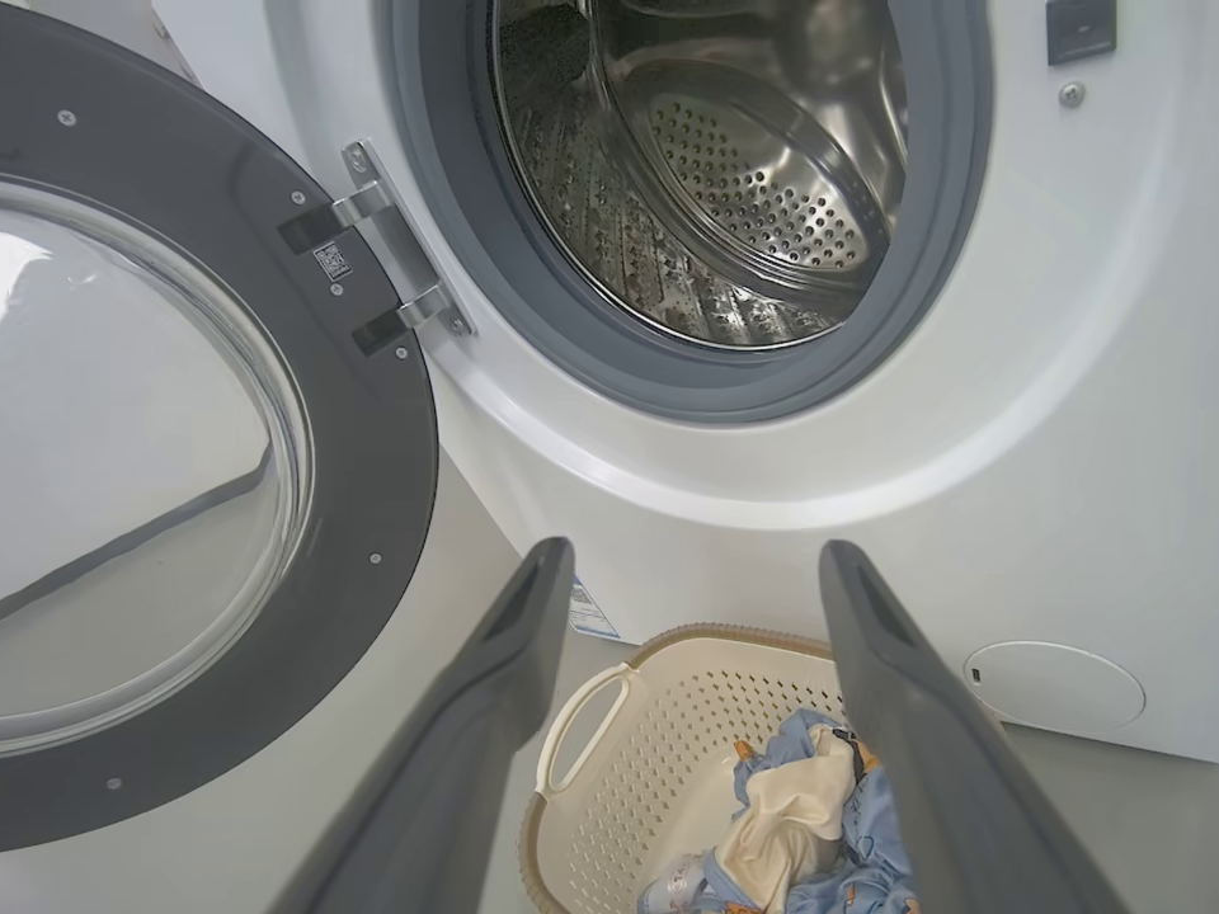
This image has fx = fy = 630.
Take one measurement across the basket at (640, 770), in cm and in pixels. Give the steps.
Real size ≈ 22.9 cm
Endpoints: (520, 868), (805, 638)
Size in pixels = √((805 − 520)² + (868 − 638)²) = 366 px
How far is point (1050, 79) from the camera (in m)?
0.214
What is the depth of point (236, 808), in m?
0.658
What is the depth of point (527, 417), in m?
0.470
